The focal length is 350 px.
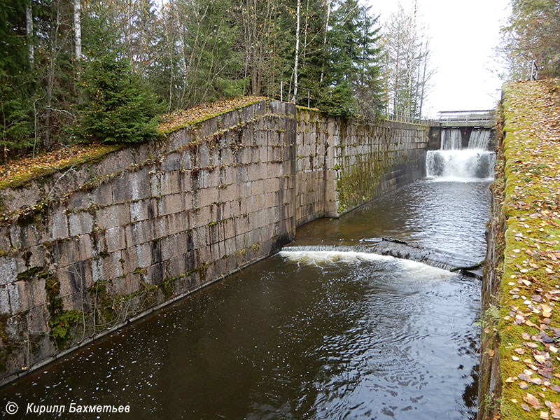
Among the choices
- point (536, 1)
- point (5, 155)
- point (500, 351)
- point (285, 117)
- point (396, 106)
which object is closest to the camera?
point (500, 351)

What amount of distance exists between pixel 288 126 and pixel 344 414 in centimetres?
930

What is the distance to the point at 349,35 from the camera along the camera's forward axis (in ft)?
53.7

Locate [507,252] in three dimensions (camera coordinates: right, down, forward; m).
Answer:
(3.03, 0.57, 4.68)

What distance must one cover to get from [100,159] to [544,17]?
20.5 meters

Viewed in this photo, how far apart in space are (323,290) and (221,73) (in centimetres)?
902

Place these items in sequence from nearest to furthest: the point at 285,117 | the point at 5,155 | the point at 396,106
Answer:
the point at 5,155 → the point at 285,117 → the point at 396,106

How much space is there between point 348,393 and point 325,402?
0.42 m

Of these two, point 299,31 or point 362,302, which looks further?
point 299,31

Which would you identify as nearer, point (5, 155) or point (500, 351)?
point (500, 351)

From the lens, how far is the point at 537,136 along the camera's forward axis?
30.1ft

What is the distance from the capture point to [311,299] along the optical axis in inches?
327

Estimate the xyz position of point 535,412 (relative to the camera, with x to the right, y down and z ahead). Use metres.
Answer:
(1.95, 1.55, 2.68)

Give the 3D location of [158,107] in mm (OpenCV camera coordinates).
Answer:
(-3059, -2583, 8828)

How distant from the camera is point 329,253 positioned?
37.4ft

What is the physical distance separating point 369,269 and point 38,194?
796 centimetres

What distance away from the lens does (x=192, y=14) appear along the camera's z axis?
40.6 ft

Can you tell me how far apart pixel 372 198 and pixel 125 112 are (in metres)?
15.6

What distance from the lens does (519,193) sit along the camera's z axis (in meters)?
6.31

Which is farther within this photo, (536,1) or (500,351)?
(536,1)

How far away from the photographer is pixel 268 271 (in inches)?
394

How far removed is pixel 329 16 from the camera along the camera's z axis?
1686 cm

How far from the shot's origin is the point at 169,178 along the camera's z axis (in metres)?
7.95
